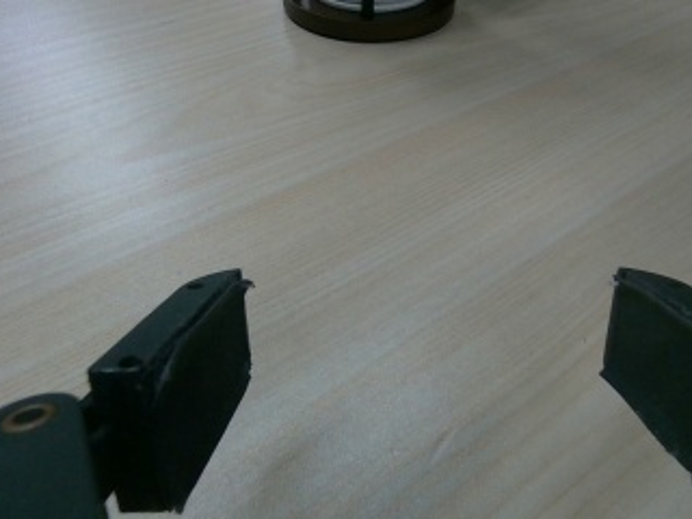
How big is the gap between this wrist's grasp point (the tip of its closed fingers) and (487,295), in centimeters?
4.7

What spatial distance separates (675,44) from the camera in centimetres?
26.3

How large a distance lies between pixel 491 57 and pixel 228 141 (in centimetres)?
15.3

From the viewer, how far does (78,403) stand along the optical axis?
6.5 centimetres

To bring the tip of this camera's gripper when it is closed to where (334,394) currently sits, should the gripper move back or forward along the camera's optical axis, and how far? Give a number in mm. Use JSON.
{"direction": "forward", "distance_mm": 19}

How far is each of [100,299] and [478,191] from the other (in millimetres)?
139

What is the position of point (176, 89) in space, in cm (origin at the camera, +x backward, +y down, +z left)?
(-23.6, -8.3, 8.2)

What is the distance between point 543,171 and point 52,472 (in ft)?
0.619

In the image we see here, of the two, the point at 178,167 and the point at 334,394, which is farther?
the point at 178,167

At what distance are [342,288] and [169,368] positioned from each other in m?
0.090

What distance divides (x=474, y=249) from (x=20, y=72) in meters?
0.240

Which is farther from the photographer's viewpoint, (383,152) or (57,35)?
(57,35)

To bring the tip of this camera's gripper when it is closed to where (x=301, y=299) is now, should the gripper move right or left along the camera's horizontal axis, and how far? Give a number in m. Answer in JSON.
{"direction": "left", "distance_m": 0.035}

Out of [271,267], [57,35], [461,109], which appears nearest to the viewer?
[271,267]

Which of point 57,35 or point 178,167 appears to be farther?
point 57,35

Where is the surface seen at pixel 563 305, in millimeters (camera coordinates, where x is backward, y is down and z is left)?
(-147, 15, -71)

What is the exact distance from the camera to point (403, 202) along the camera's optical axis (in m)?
0.181

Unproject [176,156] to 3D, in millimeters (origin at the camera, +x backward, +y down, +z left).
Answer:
(-202, -43, 70)

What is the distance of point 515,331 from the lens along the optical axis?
5.56 inches

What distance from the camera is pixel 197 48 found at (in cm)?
26.4

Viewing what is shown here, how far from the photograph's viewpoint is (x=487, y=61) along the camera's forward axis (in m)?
0.252

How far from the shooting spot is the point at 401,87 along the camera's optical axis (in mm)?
235

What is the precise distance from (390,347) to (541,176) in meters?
0.104

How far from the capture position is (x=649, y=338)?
78 mm

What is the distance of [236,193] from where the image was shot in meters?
0.186

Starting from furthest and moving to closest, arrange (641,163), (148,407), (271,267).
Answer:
1. (641,163)
2. (271,267)
3. (148,407)

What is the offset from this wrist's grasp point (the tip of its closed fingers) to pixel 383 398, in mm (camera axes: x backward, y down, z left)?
(-17, 31, 10)
